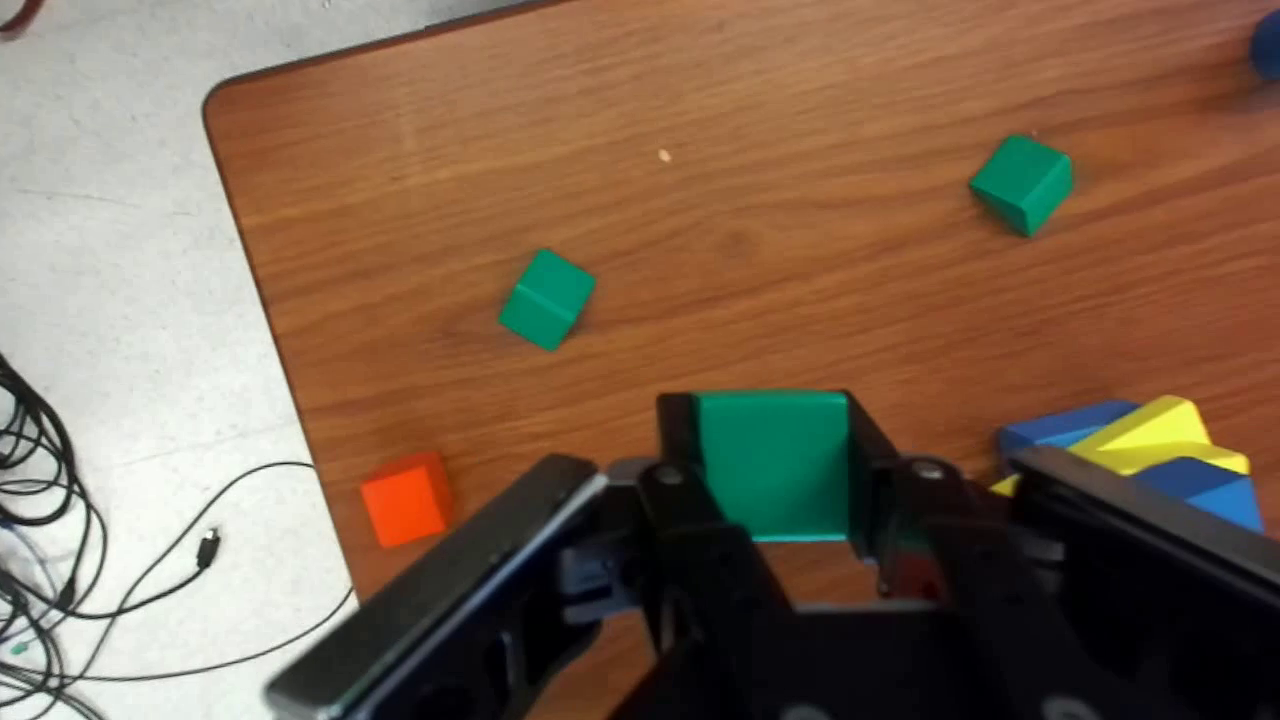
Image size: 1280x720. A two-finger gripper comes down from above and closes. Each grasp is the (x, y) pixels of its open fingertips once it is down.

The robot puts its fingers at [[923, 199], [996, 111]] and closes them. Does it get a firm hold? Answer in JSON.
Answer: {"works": false, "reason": "misses"}

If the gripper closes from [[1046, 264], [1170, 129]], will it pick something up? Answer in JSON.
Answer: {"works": false, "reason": "misses"}

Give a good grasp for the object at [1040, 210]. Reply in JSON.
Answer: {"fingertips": [[990, 234], [1053, 139]]}

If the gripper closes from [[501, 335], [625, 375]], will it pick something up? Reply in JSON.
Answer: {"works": false, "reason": "slips"}

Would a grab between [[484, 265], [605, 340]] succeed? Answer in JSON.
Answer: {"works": true}

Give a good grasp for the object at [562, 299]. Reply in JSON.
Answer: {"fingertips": [[498, 269], [596, 329]]}

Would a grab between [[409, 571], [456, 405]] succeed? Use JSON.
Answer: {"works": true}

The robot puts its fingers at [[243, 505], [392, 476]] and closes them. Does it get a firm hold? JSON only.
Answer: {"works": false, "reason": "finger_hits_object"}

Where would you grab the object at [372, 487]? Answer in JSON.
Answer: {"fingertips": [[348, 509], [489, 467]]}

